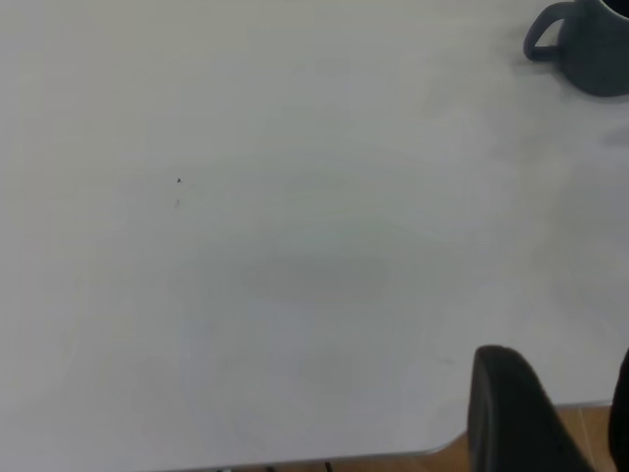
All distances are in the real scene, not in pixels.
If I drew a straight line from the spot at (439, 355) to the spot at (8, 342), how long would it be?

0.321 meters

camera to the spot at (262, 437) distance pls

0.454 meters

From where the camera sits, does the spot at (116, 83) lie nearer than the spot at (439, 355)? (Y/N)

N

Tell me if the spot at (121, 40) is beyond 0.8 meters from the camera. (Y/N)

N

Give an estimate of the distance between the spot at (283, 379) and the spot at (121, 40).

0.358 meters

